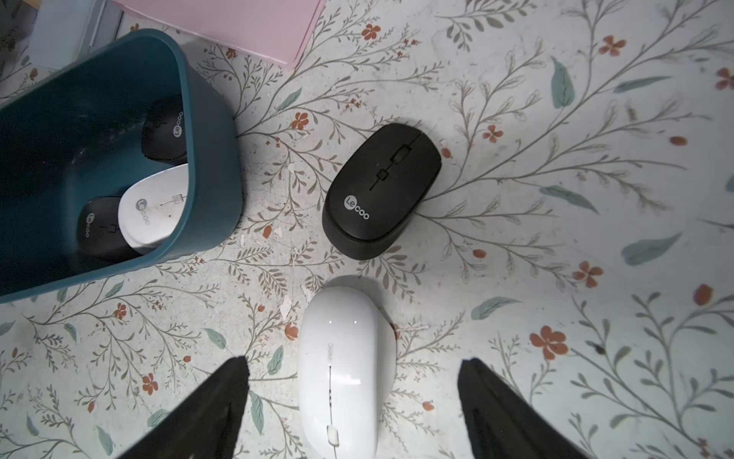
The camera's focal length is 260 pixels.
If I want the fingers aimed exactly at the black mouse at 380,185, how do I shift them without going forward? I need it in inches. 0.6 inches to the right and 1.3 inches up
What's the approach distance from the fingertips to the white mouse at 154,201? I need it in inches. 4.9 inches
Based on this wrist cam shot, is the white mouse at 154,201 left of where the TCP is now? Yep
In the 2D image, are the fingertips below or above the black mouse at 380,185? Below
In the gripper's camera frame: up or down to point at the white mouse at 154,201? Up
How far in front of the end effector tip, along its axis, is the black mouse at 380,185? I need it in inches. 4.0 inches
